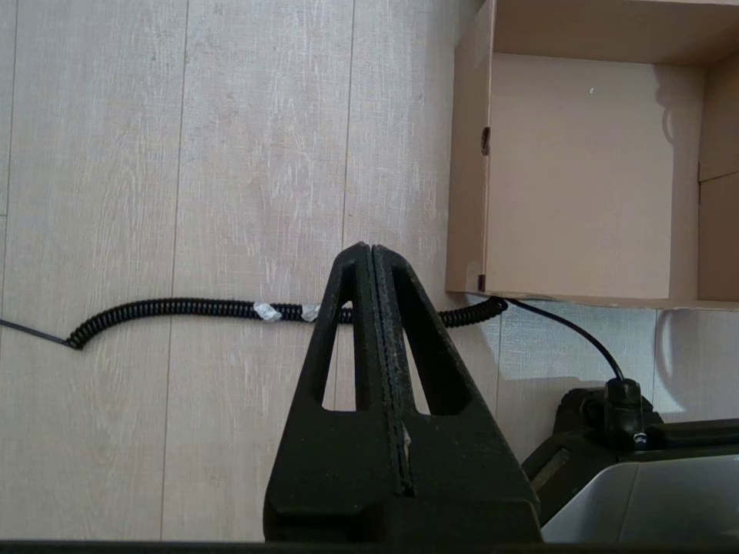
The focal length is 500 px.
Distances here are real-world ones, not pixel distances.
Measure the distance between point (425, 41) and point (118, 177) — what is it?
429 millimetres

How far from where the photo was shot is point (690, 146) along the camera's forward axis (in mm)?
699

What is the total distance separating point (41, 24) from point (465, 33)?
0.522 meters

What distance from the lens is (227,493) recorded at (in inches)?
24.10

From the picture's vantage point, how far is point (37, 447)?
58.3 centimetres

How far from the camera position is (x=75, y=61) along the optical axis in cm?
59.7

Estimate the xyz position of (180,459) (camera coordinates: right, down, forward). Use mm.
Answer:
(-238, 229, 605)

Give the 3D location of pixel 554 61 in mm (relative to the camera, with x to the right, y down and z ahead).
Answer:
(237, -280, 674)

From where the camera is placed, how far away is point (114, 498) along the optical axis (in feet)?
1.945

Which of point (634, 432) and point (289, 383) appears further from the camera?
point (289, 383)

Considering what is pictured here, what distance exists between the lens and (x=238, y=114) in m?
0.627

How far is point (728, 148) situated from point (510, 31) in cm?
30.6

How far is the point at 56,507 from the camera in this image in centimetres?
58.4

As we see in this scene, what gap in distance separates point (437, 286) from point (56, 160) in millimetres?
504

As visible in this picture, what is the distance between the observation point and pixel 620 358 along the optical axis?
0.688 metres

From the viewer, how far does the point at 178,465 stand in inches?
23.82

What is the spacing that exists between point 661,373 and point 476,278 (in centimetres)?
33.7

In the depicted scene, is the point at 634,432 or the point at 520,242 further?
the point at 520,242

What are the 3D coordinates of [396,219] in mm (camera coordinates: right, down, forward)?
(31, -74, 653)

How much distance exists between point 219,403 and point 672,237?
62.6cm
